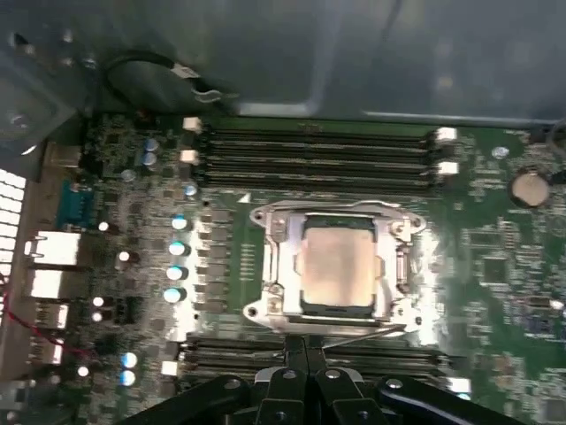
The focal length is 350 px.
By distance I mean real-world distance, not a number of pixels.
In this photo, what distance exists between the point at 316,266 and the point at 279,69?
0.107 meters

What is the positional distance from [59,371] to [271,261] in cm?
12.9

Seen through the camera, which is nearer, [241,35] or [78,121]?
[241,35]

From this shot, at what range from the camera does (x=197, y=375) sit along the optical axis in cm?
19.0

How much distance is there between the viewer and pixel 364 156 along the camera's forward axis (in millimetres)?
212

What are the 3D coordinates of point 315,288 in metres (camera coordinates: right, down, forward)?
(0.019, 0.040, 0.195)

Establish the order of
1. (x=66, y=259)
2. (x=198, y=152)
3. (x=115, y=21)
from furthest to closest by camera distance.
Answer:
(x=198, y=152)
(x=66, y=259)
(x=115, y=21)

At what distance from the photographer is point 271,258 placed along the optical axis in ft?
0.659

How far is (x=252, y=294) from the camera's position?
0.201 meters

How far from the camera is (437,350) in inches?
7.65

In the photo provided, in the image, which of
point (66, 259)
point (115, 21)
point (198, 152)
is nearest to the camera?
point (115, 21)

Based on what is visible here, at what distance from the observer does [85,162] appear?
0.198 m

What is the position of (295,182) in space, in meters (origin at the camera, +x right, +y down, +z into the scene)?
(0.009, -0.020, 0.209)

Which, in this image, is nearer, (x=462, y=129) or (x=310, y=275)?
(x=310, y=275)

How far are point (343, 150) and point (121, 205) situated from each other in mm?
138

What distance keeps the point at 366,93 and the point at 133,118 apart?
0.471 ft

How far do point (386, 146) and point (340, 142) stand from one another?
0.028 metres

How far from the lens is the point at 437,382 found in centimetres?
18.5

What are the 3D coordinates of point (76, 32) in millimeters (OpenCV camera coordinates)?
(-90, -81, 152)

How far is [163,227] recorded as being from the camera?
0.209 m

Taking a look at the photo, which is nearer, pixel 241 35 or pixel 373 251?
pixel 241 35

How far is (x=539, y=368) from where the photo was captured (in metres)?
0.192

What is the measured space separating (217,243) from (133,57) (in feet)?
0.346
